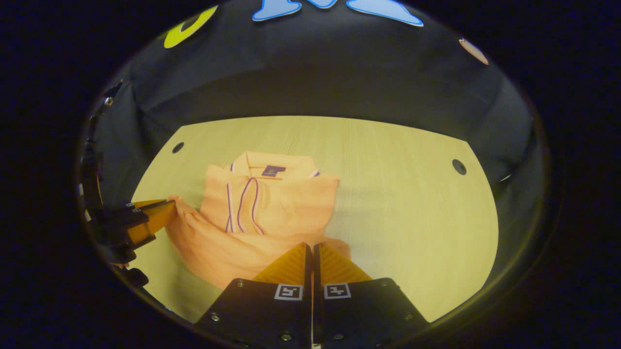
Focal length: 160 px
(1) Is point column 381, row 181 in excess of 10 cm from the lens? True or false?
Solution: True
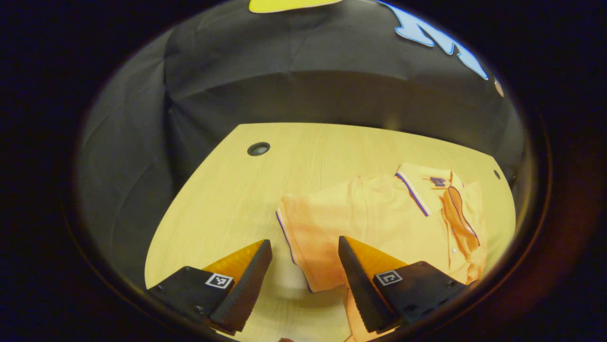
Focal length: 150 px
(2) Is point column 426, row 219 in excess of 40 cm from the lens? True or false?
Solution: False
